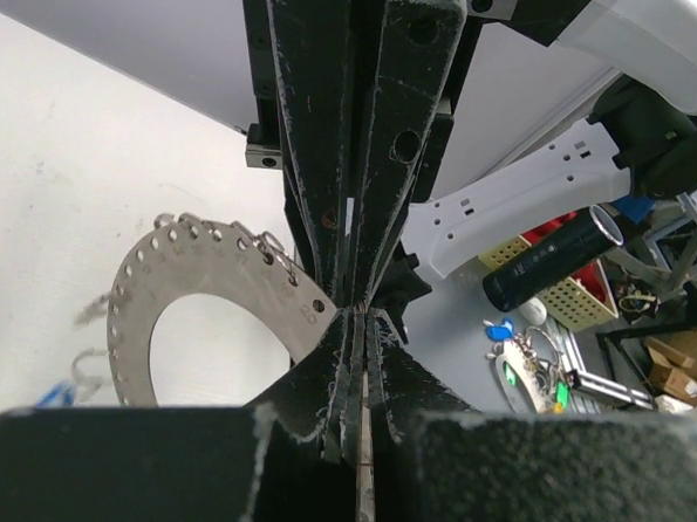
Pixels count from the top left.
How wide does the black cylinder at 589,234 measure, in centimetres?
About 6.3 centimetres across.
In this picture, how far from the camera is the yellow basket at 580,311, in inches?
Depth: 35.1 inches.
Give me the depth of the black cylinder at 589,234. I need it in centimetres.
It's about 69.7 centimetres away.
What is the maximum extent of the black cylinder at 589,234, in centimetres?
Roughly 21.2 centimetres.
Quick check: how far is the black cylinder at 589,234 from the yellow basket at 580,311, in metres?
~0.241 metres
